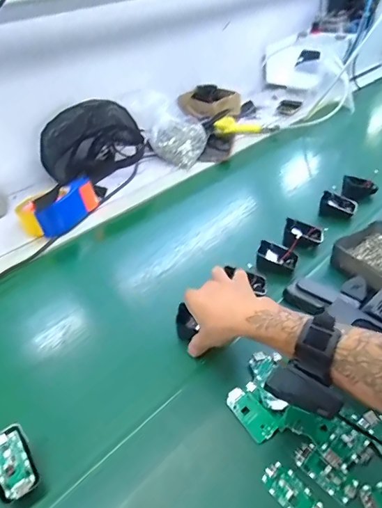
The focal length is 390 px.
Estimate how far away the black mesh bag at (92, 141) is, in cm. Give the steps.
Edge pixels: (39, 143), (145, 143)
True span ≈ 25.8 cm
Apparent span = 145 - 39 = 106 px
Distance = focal length · true span / apparent span = 390 · 25.8 / 106 = 94.9 cm
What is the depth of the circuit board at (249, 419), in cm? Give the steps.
Edge pixels: (234, 389), (272, 436)
True span ≈ 7.0 cm
Apparent span = √((272 - 234)² + (436 - 389)²) = 60 px
Distance = focal length · true span / apparent span = 390 · 7.0 / 60 = 45.5 cm
